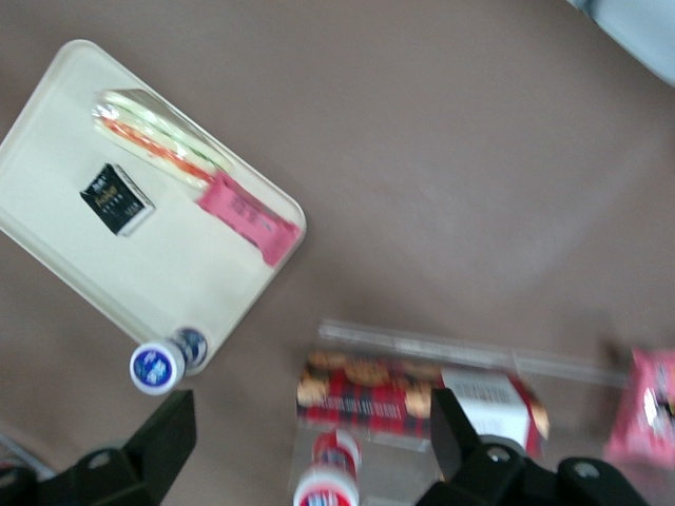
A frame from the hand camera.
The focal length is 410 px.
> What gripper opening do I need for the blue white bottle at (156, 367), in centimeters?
Around 5.0 cm, I'd say.
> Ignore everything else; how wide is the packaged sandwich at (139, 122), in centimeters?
Probably around 6.8 cm.
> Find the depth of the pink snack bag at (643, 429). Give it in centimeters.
Maybe 40.6 cm.
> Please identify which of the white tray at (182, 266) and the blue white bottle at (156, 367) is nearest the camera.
I'd say the blue white bottle.
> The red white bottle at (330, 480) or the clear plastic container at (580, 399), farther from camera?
The clear plastic container.
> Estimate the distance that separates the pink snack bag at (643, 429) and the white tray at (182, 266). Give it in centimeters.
Around 54.1 cm, point to point.
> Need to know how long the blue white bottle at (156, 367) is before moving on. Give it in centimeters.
Around 9.0 cm, longest side.
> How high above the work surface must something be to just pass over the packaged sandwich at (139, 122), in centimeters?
It reaches 8.0 cm.
